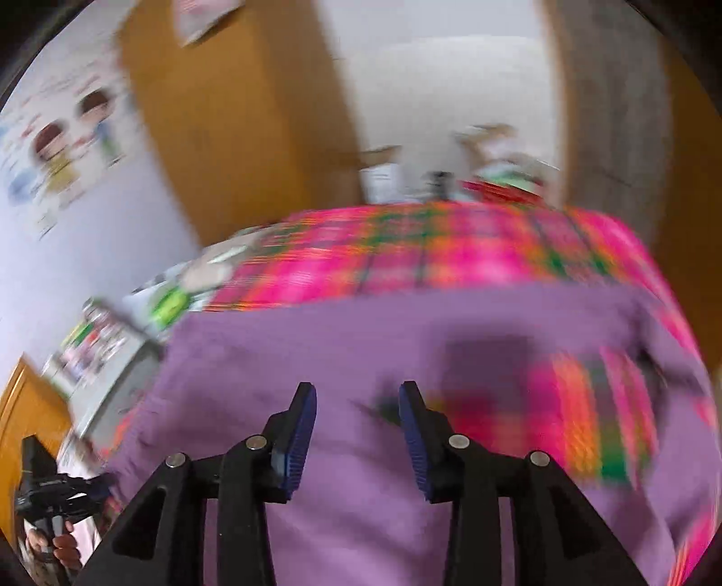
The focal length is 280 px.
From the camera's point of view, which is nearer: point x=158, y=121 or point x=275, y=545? point x=275, y=545
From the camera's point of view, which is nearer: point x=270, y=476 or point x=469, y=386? point x=270, y=476
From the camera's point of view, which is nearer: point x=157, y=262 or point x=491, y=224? point x=491, y=224
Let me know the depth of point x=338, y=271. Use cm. 41.2
